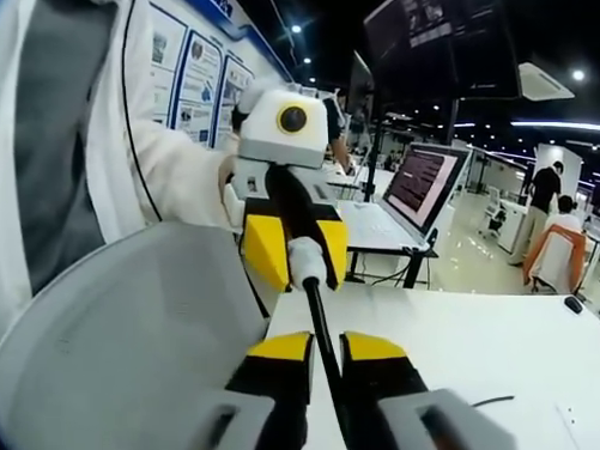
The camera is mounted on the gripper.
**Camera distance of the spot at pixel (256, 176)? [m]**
0.193 m from the camera.

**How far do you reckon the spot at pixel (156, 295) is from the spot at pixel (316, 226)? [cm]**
Around 21.5 cm.

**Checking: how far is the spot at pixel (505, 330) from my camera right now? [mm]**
432 mm.

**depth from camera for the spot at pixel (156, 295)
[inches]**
Estimated at 9.8 in.

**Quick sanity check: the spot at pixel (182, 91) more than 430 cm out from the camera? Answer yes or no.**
No

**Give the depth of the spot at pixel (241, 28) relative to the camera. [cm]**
That's 221.4 cm.

